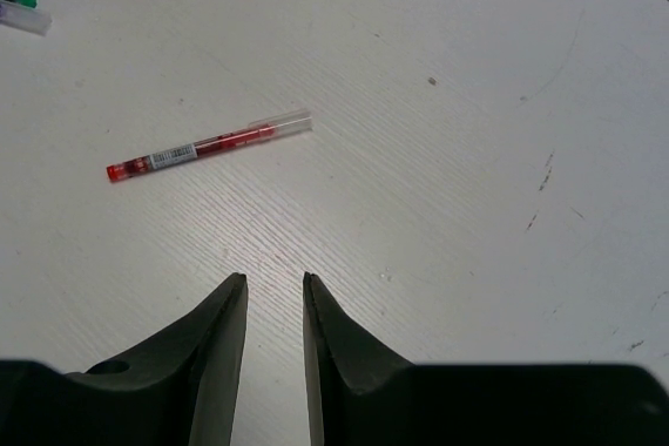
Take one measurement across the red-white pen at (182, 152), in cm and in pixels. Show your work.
Real span ~ 14.2 cm
Edge pixels: (108, 172), (311, 118)
Span in the image = sqrt((311 - 108)**2 + (172 - 118)**2) = 210 px
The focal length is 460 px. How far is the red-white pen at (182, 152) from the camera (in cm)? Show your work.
Distance = focal length * real span / span in the image = 460 * 14.2 / 210 = 31.1 cm
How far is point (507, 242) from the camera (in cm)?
31.9
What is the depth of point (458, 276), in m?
0.309
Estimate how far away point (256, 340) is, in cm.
28.3
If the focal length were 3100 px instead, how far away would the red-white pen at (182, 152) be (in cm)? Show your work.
Distance = focal length * real span / span in the image = 3100 * 14.2 / 210 = 209.6 cm
